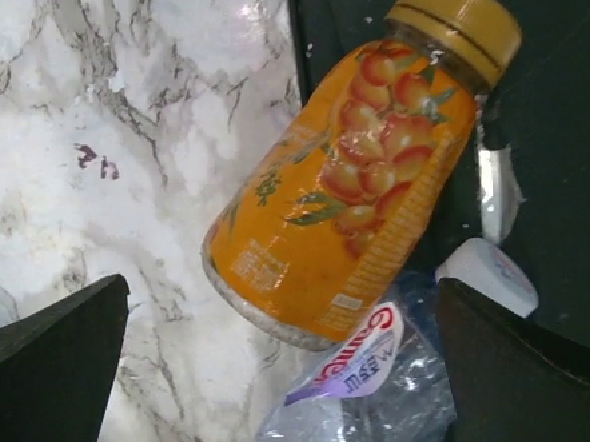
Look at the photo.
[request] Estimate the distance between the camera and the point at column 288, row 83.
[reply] 19.9cm
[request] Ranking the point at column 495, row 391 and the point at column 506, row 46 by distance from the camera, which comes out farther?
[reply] The point at column 506, row 46
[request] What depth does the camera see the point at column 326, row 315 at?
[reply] 15.6cm
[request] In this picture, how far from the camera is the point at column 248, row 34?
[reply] 19.7cm
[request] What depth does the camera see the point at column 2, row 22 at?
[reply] 21.1cm
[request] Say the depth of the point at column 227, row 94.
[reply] 20.4cm
